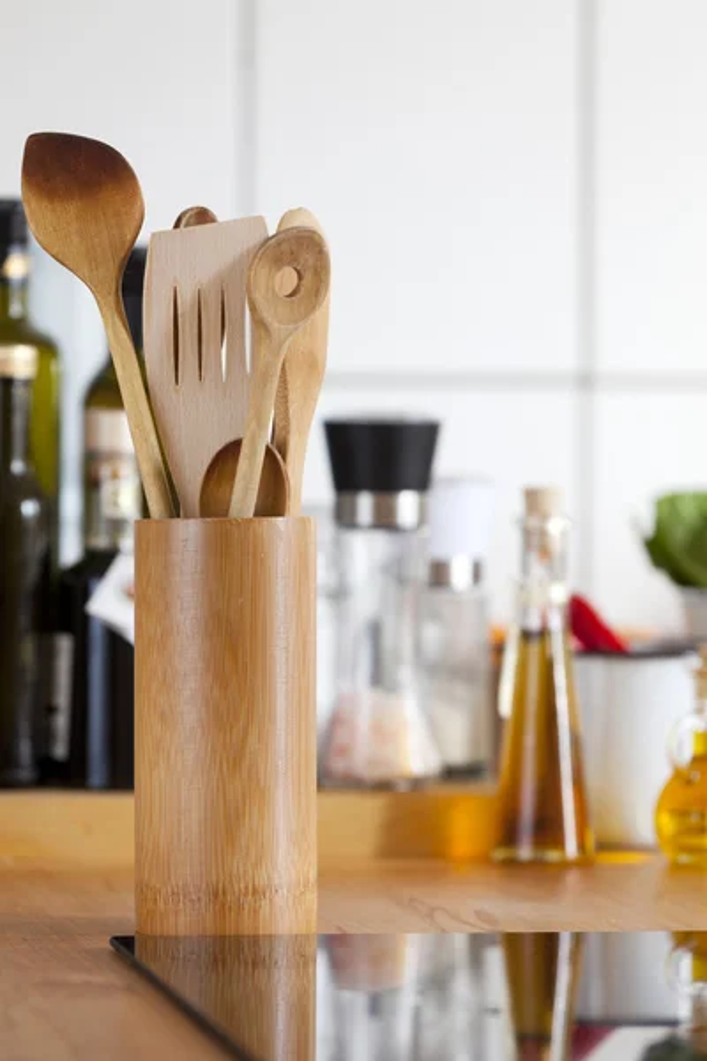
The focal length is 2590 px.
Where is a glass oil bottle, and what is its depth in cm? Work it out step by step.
Location: (543, 704)
Edges: (539, 488), (543, 860)
Apparent span = √((543 - 539)² + (860 - 488)²) = 372 px
Physical span ≈ 20.0 cm
Distance from the camera = focal length · physical span / apparent span = 2590 · 20.0 / 372 = 139.2 cm
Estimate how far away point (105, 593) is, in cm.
144.9
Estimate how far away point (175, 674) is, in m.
1.12
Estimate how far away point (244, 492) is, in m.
1.13
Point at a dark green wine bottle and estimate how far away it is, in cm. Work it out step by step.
Location: (83, 577)
Edges: (94, 784), (136, 253)
Apparent span = √((136 - 94)² + (784 - 253)²) = 533 px
Physical span ≈ 30.0 cm
Distance from the camera = focal length · physical span / apparent span = 2590 · 30.0 / 533 = 145.8 cm
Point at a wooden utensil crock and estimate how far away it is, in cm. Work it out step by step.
Location: (227, 727)
Edges: (223, 519), (227, 932)
Apparent span = √((227 - 223)² + (932 - 519)²) = 413 px
Physical span ≈ 17.9 cm
Distance from the camera = focal length · physical span / apparent span = 2590 · 17.9 / 413 = 112.3 cm
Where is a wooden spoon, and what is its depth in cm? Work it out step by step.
Location: (96, 253)
Edges: (60, 133), (167, 515)
Apparent span = √((167 - 60)² + (515 - 133)²) = 397 px
Physical span ≈ 17.3 cm
Distance from the camera = focal length · physical span / apparent span = 2590 · 17.3 / 397 = 112.9 cm
